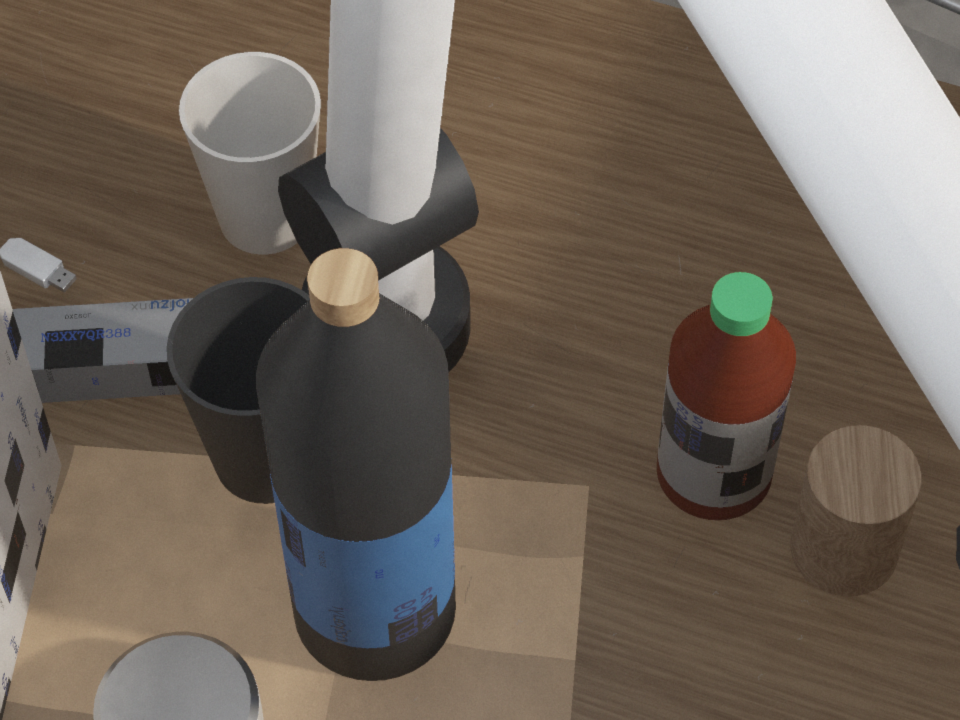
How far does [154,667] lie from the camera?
1.181 meters

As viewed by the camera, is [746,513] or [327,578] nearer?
[327,578]

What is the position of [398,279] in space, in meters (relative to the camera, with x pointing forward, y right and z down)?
(1.249, -0.045, -0.044)

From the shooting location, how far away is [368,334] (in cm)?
99.2

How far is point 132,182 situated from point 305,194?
235mm

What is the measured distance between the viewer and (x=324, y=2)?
1.476 metres

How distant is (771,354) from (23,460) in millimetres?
394

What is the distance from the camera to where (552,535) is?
126.1 centimetres

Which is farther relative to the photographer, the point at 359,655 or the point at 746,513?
the point at 746,513

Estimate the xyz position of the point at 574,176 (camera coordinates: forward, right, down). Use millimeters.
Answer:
(1398, 58, -112)

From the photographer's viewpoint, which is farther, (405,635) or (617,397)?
(617,397)

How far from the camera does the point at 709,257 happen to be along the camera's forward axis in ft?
4.476

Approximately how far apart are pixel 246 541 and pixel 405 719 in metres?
0.139

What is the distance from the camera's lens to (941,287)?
2.393 feet

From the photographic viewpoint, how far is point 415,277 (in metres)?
1.257

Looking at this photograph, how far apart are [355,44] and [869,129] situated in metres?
0.380

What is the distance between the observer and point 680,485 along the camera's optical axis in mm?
1251

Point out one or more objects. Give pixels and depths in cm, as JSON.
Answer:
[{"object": "plug", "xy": [36, 264], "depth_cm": 135.3}, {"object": "cup", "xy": [251, 125], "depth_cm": 135.6}]
